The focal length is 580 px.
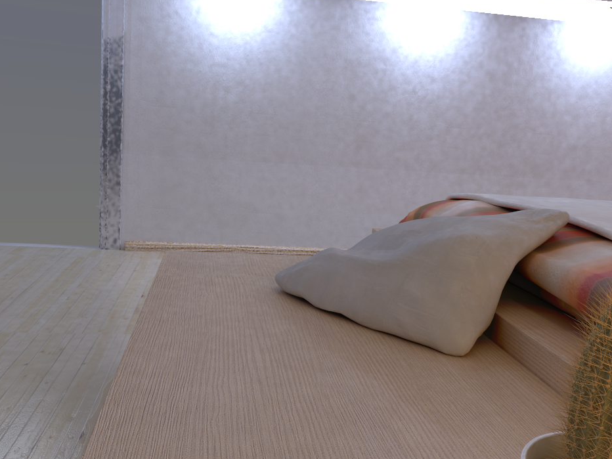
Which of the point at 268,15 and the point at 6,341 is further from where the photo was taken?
the point at 268,15

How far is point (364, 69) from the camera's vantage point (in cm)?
294

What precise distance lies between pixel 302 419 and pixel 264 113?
233 centimetres

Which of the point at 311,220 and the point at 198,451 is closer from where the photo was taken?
the point at 198,451

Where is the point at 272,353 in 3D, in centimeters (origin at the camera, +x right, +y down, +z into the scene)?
(-5, 20, 94)

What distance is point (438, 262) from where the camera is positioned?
3.45 ft

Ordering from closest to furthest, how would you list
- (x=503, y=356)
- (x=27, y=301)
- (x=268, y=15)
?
(x=503, y=356) < (x=27, y=301) < (x=268, y=15)

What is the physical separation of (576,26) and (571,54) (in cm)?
14

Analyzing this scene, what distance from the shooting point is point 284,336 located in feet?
3.34

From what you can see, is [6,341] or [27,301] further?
[27,301]

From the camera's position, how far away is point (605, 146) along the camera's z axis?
3.21 metres

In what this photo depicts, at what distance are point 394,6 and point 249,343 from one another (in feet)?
7.84

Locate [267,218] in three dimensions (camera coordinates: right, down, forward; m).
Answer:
(-0.20, -0.05, 3.00)

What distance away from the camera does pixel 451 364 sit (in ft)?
3.11

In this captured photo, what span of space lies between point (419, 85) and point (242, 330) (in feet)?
7.48

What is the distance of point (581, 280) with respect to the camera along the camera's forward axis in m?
0.96

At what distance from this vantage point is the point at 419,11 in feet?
9.60

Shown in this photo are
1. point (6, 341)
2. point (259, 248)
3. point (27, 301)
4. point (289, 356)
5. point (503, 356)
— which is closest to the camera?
point (289, 356)

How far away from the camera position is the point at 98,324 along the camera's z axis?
1.87 meters

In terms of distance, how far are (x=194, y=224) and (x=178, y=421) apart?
2.30 m

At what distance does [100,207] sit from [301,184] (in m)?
1.01

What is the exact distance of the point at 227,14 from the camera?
2795mm

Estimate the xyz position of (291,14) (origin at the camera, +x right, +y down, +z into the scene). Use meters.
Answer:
(-0.07, -1.05, 2.84)
